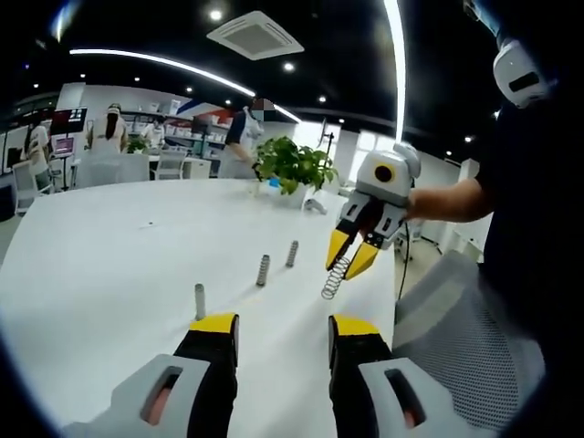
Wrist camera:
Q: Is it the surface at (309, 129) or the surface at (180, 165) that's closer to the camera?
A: That's the surface at (180, 165).
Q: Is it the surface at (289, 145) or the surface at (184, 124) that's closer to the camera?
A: That's the surface at (289, 145).
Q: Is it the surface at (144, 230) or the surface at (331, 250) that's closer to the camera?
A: That's the surface at (331, 250).
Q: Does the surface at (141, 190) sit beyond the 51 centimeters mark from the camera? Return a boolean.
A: true
